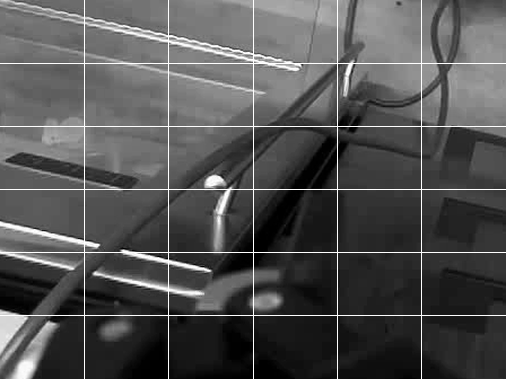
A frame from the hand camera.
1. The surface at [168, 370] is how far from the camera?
11.4cm
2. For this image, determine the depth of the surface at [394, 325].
58.1cm
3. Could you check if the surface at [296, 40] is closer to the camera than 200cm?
yes
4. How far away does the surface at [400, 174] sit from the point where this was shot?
90.5cm
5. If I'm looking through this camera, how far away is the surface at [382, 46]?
123.4cm
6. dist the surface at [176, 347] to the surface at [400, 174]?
80.7cm
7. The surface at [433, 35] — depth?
120.6cm
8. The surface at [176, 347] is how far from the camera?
11.8cm
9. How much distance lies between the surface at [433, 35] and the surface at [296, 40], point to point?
21.2cm
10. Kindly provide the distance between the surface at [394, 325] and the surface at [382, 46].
73.0cm
